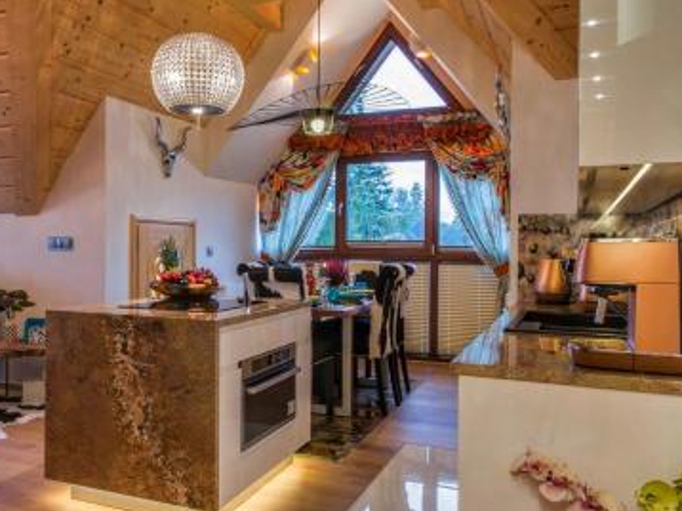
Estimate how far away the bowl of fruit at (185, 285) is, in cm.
318.6
